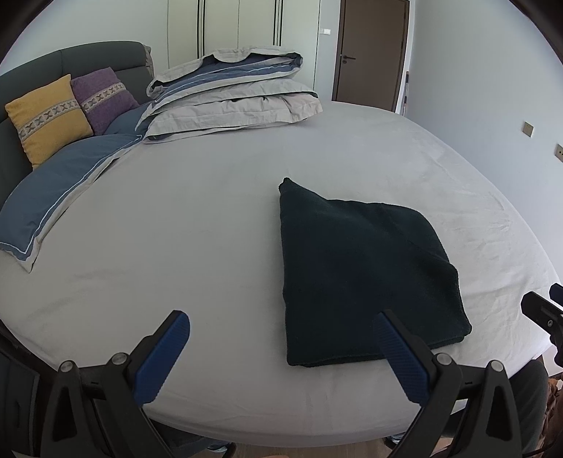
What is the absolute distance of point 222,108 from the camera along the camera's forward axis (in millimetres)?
715

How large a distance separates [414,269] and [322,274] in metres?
0.13

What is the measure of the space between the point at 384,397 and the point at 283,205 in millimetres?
295

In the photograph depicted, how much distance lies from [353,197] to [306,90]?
54.2cm

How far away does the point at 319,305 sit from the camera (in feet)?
0.70

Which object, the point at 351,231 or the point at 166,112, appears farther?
the point at 166,112

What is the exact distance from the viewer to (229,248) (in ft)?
1.04

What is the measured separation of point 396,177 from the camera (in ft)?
1.70

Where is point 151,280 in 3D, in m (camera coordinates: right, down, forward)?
(-0.183, 0.070, 0.268)

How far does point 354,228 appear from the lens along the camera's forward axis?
11.79 inches

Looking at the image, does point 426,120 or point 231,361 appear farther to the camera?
point 426,120

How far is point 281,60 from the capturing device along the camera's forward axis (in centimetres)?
71.4

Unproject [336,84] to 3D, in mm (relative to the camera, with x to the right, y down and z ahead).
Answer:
(682, -1815, 2307)

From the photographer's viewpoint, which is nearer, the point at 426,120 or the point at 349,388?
the point at 349,388

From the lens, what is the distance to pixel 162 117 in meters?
0.68

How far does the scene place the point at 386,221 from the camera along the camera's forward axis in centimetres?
32.4

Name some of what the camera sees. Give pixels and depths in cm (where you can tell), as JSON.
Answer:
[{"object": "white bed sheet", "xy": [193, 226], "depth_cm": 35.3}, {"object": "dark headboard", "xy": [11, 88]}, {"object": "blue pillow", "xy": [58, 190]}, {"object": "yellow cushion", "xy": [47, 117]}, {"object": "dark green folded garment", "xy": [361, 270], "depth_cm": 24.6}, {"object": "purple cushion", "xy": [102, 97]}]

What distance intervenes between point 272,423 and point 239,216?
310 millimetres
